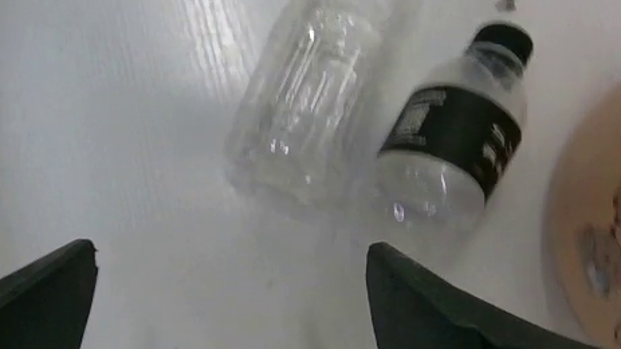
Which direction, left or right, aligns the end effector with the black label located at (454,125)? Right
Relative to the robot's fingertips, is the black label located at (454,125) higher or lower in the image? Higher
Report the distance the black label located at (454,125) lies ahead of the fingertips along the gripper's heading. 0.098 m
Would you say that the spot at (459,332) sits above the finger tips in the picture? No
